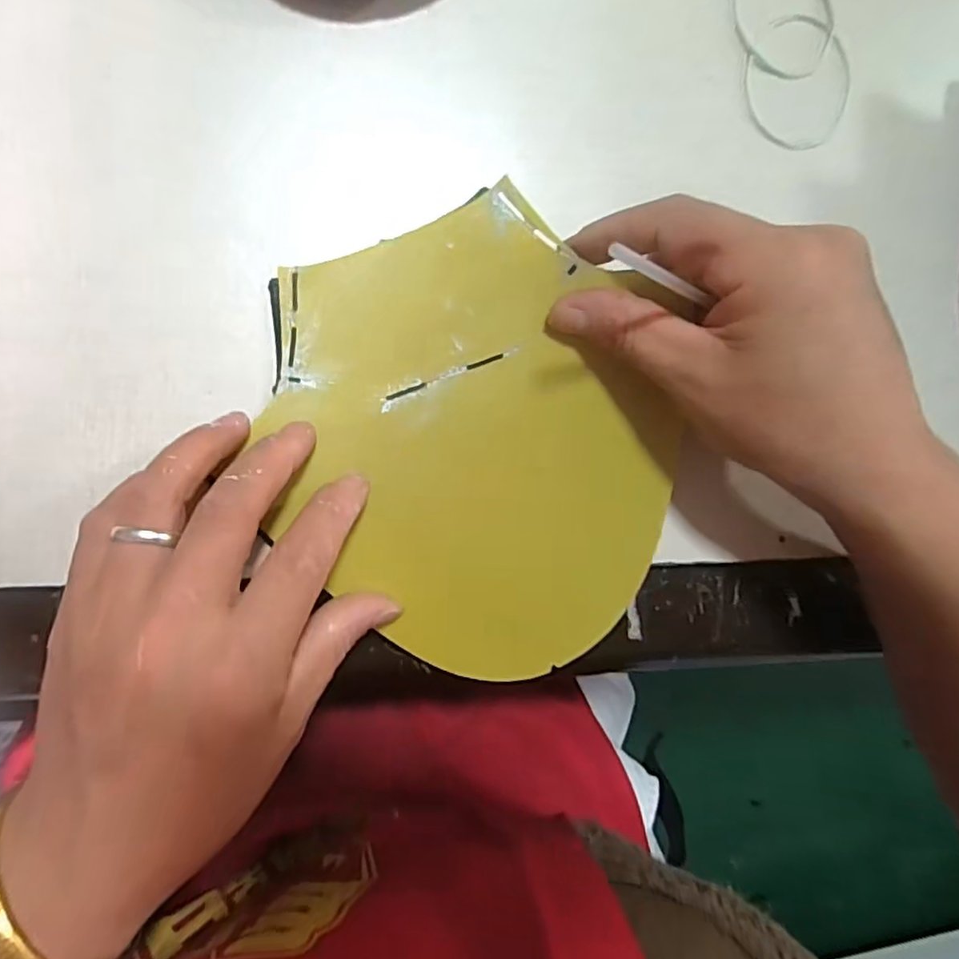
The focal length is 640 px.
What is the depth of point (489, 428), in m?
0.24
